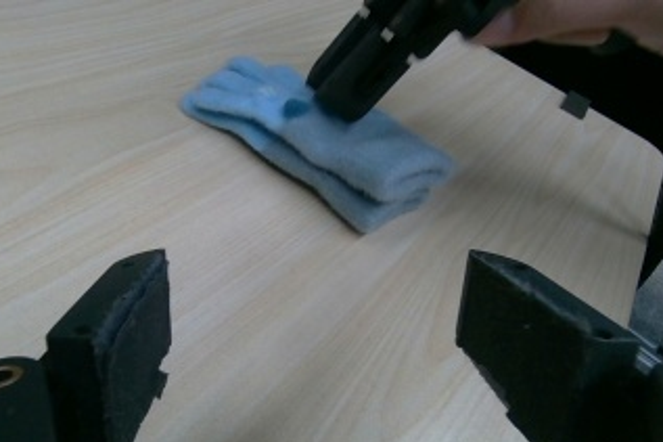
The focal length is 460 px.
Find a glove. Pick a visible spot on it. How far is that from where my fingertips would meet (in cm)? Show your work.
Where the fingertips would meet: at (314, 281), depth ≈ 11.4 cm
Glove: at (356, 158), depth ≈ 20.3 cm
Forward = object depth - fingertip depth = 20.3 - 11.4 = 8.9 cm
Right of the fingertips ≈ 2.6 cm
Down from the fingertips ≈ -4.9 cm
Straight-line distance = √(forward² + right² + down²) = √(8.9² + 2.6² + (-4.9)²) = 10.5 cm
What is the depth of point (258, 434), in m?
0.142
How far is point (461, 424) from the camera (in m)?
0.163
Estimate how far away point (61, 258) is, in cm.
16.4
